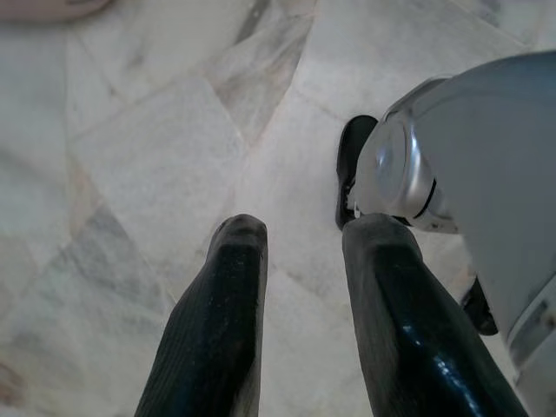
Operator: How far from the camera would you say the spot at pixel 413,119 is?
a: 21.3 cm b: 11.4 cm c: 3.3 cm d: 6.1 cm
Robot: a
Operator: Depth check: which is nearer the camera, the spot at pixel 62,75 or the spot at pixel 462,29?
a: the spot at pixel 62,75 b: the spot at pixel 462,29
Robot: b
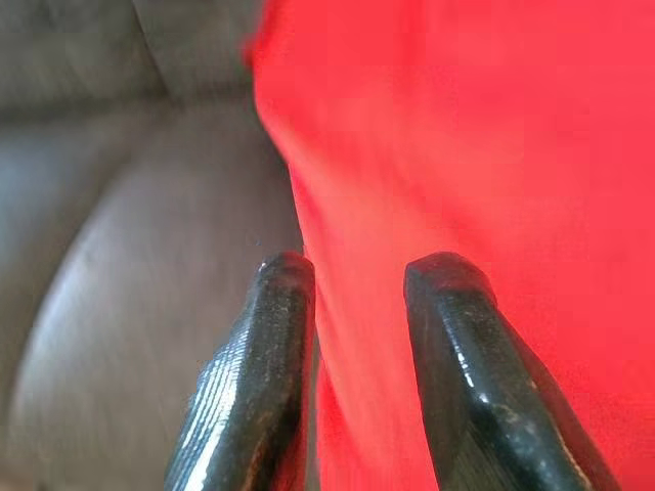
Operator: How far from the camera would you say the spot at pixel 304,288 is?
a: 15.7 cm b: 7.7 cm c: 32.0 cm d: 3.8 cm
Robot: b
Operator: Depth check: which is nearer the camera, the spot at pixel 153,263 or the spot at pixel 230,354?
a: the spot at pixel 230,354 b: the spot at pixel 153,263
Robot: a
